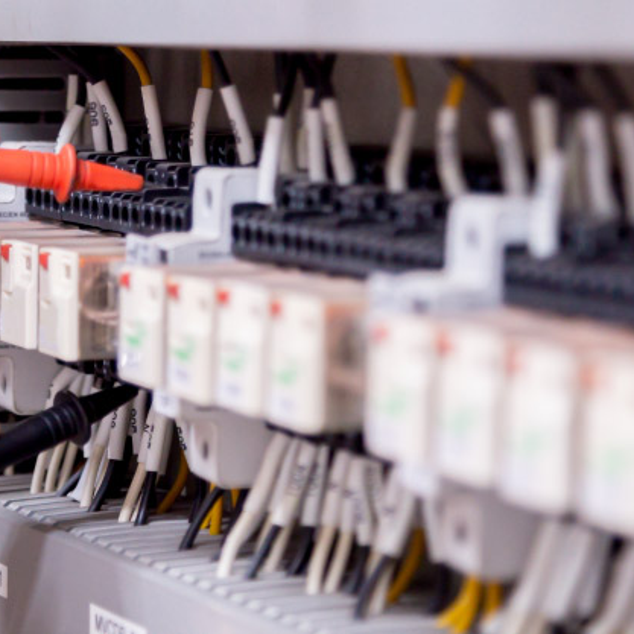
Jaw opening for the terminal block seen at (342, 228)? Say it as you would aloud. Three centimetres.
i need the depth for the terminal block seen at (342, 228)
Say it as you would aloud. Sixty-five centimetres.
